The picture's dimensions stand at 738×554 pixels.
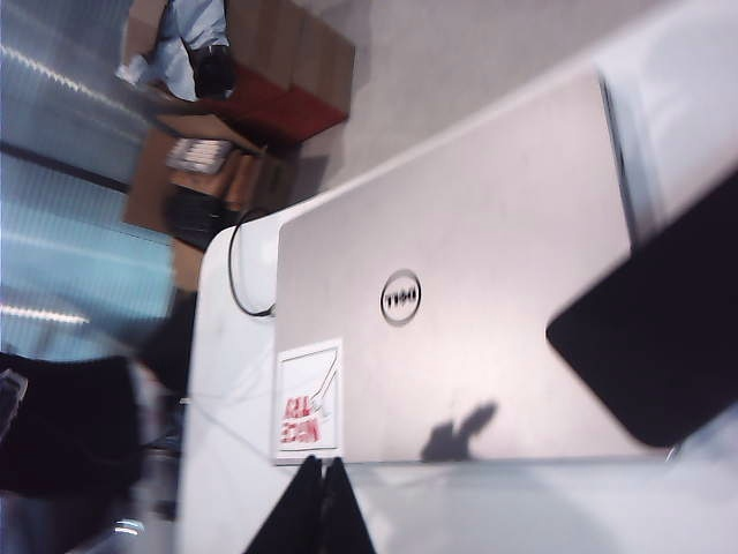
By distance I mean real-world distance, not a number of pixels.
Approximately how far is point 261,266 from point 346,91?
1322 mm

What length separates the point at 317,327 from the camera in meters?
0.446

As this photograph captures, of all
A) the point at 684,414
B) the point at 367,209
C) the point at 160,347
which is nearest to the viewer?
the point at 684,414

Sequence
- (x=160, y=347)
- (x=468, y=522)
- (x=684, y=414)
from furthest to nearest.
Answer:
(x=160, y=347) → (x=468, y=522) → (x=684, y=414)

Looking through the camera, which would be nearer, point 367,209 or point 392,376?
point 392,376

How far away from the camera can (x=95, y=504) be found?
1.388m

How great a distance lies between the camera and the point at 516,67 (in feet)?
4.177

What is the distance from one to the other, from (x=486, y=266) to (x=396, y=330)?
0.084 meters

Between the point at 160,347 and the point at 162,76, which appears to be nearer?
the point at 162,76

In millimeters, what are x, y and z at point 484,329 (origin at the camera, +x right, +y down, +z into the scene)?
(68, 34, 325)

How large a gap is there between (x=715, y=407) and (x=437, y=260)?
0.186m

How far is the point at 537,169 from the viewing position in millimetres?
326

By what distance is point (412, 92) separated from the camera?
1531 millimetres

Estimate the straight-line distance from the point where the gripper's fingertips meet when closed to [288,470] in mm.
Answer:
390

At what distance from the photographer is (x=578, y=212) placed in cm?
29.9

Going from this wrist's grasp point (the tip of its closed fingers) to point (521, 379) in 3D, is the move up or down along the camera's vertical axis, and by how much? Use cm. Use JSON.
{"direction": "down", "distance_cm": 2.2}

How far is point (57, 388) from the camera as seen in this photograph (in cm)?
142.7

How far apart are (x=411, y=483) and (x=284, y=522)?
30.2 cm

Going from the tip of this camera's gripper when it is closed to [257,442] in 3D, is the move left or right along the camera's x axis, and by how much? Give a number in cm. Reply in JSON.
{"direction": "left", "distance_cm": 10.4}

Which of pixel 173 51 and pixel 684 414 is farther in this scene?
pixel 173 51

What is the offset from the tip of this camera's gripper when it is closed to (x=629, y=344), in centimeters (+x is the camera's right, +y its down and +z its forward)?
(13.1, -0.4, 15.8)

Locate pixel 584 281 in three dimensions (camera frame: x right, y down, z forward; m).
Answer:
(0.113, 0.003, 0.286)

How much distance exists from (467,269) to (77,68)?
7.008 ft

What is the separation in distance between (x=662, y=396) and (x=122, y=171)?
2264 millimetres

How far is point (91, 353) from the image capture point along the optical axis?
7.197 ft

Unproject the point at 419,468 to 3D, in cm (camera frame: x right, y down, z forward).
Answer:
(3.0, 13.2, 35.9)

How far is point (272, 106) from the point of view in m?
1.690
